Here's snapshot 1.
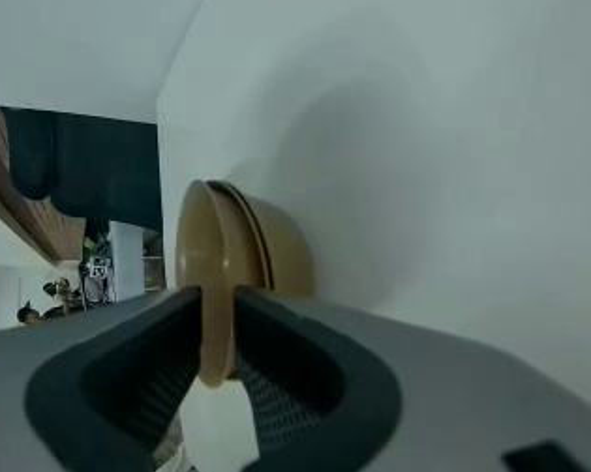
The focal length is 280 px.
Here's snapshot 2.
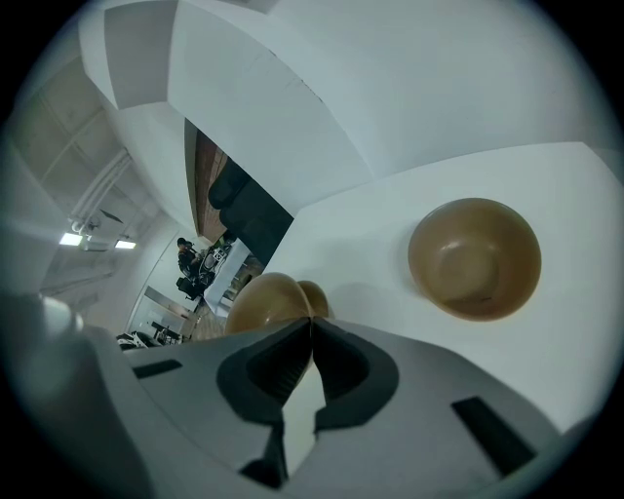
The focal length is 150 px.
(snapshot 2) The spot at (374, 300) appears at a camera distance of 16.7 cm.
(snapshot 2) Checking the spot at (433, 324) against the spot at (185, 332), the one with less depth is the spot at (433, 324).
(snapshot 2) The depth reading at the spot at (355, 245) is 24.6 cm.
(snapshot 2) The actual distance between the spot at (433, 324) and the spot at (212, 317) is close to 421.2 cm.
